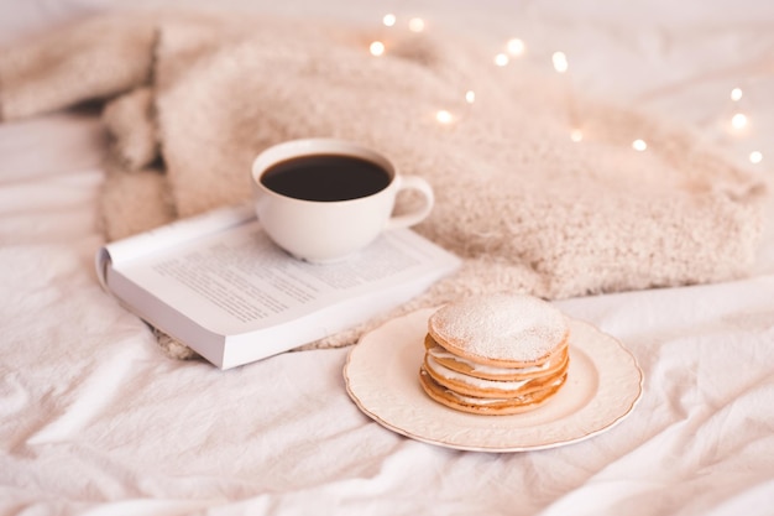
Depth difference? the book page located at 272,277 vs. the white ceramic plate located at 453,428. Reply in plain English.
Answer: Along the optical axis, the book page located at 272,277 is offset behind the white ceramic plate located at 453,428 by 125 mm.
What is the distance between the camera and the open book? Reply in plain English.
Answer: Relative to the camera, the open book sits at a depth of 935 mm.
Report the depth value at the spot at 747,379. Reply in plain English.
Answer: Relative to the camera, the spot at 747,379 sits at a depth of 879 mm.
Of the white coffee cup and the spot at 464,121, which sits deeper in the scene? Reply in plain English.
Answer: Of the pair the white coffee cup and the spot at 464,121, the one farther out is the spot at 464,121.
